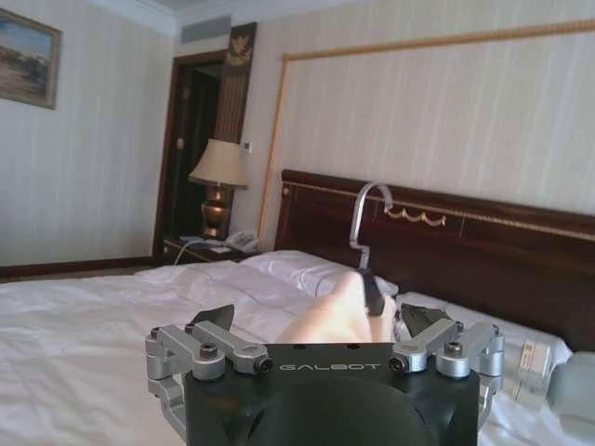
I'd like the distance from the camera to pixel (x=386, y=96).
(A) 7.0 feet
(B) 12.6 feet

(A)

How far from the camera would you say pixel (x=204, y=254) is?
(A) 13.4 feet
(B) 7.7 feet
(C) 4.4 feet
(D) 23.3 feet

(B)

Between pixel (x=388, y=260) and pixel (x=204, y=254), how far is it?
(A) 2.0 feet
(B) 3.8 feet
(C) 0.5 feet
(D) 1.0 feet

(B)

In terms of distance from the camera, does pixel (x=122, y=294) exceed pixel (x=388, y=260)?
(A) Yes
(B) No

(B)

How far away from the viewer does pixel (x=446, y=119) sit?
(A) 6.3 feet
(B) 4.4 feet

(A)

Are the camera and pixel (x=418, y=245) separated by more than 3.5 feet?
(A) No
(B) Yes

(B)

